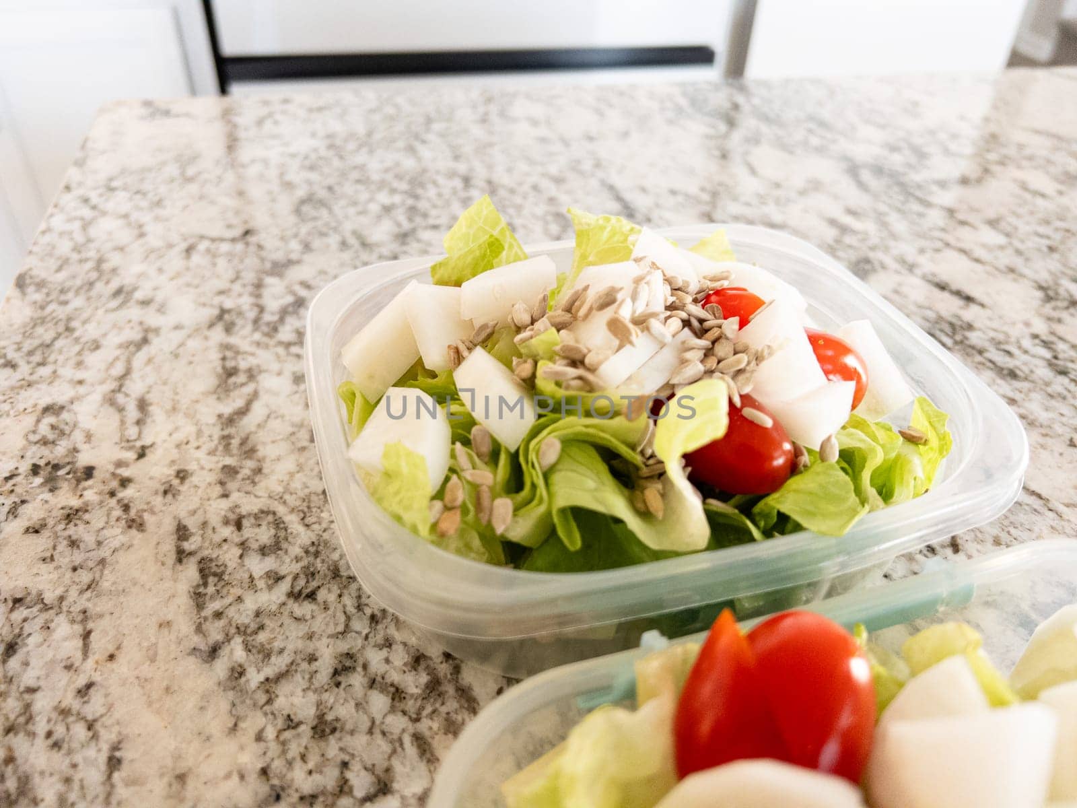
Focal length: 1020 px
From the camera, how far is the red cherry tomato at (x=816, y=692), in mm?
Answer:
Approximately 172 mm.
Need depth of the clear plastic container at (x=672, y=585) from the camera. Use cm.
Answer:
Estimated at 20.0 cm.
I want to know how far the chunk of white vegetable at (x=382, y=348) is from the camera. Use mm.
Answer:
Looks like 242 mm.
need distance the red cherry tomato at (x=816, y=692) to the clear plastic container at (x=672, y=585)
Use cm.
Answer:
That's roughly 3.8 cm.
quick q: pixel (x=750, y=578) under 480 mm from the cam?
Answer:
yep
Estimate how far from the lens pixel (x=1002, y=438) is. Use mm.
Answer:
I'd say 231 mm.
